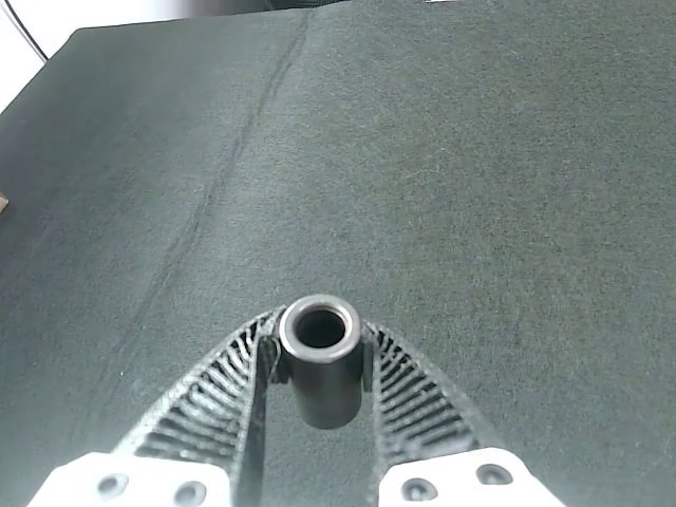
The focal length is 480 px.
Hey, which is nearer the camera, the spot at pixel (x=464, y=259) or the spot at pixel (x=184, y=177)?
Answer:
the spot at pixel (x=464, y=259)
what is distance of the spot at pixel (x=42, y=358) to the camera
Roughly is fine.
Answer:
approx. 30 cm
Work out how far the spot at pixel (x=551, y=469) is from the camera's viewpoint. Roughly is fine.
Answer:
approx. 19 cm
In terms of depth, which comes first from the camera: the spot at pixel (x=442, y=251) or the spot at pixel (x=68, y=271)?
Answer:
the spot at pixel (x=442, y=251)
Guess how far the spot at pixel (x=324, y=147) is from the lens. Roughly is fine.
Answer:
approx. 31 cm
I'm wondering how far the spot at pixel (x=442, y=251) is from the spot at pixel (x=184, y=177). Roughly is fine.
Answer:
approx. 19 cm
